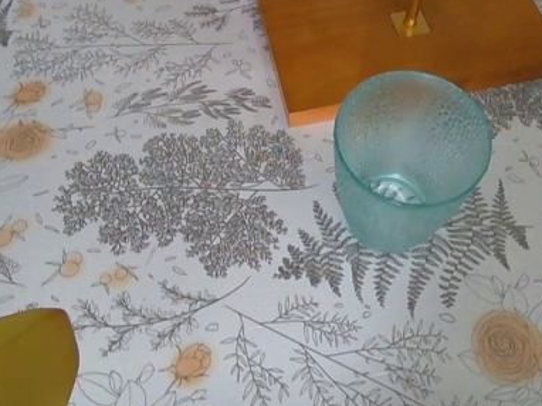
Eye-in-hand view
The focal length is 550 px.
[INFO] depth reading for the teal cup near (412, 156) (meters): 0.34
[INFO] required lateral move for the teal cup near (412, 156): right
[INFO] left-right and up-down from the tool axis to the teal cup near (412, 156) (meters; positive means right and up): 0.04, -0.09
